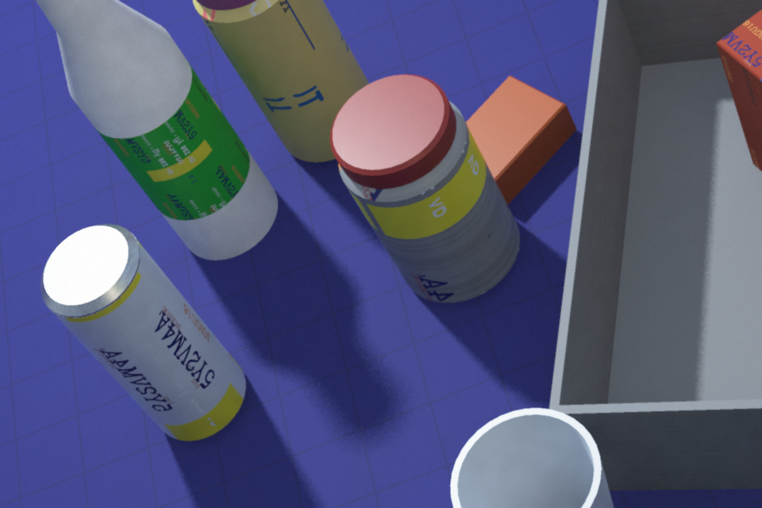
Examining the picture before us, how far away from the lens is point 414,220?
2.767ft

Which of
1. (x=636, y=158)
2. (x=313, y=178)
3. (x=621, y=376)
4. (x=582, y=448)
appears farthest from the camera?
(x=313, y=178)

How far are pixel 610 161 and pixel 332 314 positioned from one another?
0.566 feet

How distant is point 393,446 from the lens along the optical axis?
2.860ft

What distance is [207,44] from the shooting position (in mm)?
1089

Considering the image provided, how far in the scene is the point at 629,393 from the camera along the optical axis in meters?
0.837

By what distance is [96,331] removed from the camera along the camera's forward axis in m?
0.827

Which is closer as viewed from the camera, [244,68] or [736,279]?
[736,279]

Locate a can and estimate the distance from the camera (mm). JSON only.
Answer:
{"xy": [143, 332], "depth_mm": 837}

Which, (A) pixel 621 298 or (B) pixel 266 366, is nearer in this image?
(A) pixel 621 298

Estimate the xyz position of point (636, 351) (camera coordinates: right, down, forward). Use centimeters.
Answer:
(12.5, 4.8, 84.9)

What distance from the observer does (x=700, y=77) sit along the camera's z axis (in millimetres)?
932

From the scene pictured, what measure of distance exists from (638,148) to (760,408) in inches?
8.99

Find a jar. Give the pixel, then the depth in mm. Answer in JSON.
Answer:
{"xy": [425, 188], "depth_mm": 828}

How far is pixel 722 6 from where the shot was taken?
35.45 inches

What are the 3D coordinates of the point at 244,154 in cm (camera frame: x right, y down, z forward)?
(-7.5, -5.5, 95.6)

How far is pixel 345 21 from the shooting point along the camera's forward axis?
1.057m

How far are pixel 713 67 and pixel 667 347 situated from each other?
0.574 ft

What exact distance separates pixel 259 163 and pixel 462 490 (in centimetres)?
32.5
